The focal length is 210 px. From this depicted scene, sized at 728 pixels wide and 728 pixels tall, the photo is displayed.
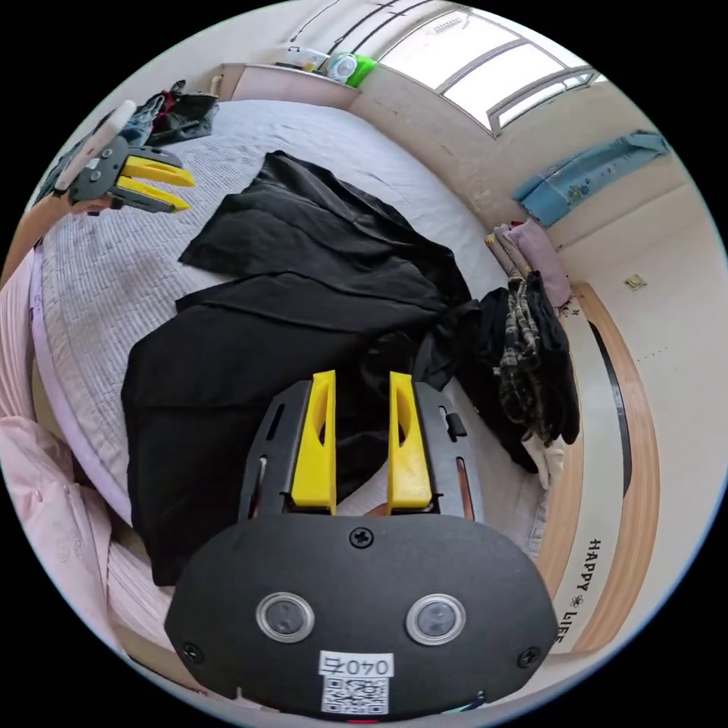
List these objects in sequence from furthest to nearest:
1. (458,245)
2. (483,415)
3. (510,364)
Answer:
(458,245)
(483,415)
(510,364)

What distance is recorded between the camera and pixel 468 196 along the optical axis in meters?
1.401

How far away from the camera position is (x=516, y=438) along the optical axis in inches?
21.68

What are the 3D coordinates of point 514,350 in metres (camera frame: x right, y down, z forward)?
(0.368, -0.052, 0.436)

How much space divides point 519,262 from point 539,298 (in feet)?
3.409

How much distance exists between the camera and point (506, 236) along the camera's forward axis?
110.3cm

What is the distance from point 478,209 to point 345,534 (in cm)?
231.2

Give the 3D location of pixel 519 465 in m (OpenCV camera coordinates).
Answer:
(0.584, 0.346, 0.613)

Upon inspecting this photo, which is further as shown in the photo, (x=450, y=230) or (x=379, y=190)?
(x=450, y=230)

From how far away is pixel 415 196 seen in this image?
832mm

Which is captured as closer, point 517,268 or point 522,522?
point 522,522

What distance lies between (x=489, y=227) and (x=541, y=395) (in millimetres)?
1875

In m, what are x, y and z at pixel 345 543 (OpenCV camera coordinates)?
(-0.004, 0.043, 0.043)

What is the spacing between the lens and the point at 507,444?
0.576 meters

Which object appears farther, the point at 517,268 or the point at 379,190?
the point at 517,268

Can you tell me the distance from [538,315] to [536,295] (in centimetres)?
12.0

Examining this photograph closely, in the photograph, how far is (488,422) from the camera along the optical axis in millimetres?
547

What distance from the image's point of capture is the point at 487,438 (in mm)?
537

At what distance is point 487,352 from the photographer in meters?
0.473

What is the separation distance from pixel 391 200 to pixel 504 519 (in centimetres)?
122.3

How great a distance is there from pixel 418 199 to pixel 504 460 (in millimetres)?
1193

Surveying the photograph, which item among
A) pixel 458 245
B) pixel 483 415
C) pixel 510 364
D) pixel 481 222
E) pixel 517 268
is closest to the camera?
pixel 510 364

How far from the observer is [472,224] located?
122.0cm
